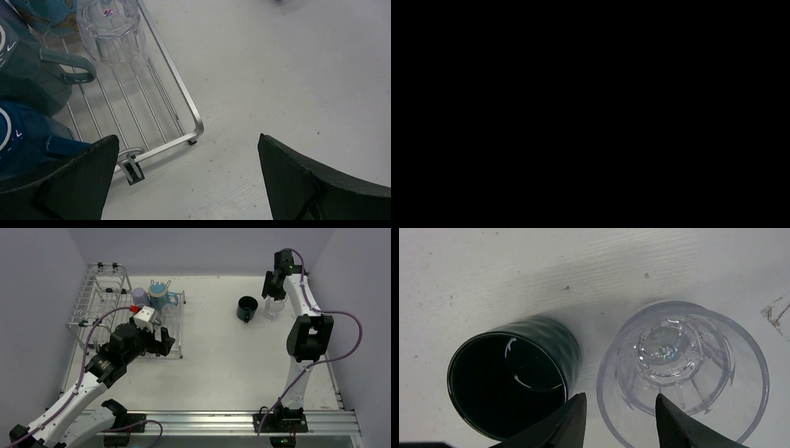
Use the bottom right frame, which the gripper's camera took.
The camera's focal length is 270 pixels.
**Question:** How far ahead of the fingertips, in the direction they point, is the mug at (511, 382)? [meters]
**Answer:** Around 0.063m forward.

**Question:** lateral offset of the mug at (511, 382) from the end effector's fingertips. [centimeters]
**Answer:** Approximately 10.7cm left.

